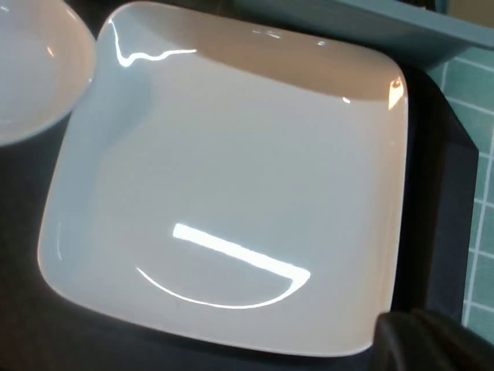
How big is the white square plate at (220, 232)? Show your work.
Actual size: about 24.6 cm
Edges: (62, 146), (400, 218)
Size in the image = sqrt((400 - 62)^2 + (218 - 146)^2) = 346 px
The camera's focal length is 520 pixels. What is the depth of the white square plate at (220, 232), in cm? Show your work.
Depth = focal length * actual size / size in the image = 520 * 24.6 / 346 = 37.0 cm
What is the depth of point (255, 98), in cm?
40.5
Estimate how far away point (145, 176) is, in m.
0.378
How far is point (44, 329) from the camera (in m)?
0.342
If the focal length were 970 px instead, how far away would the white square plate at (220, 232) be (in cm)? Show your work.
Depth = focal length * actual size / size in the image = 970 * 24.6 / 346 = 69.0 cm
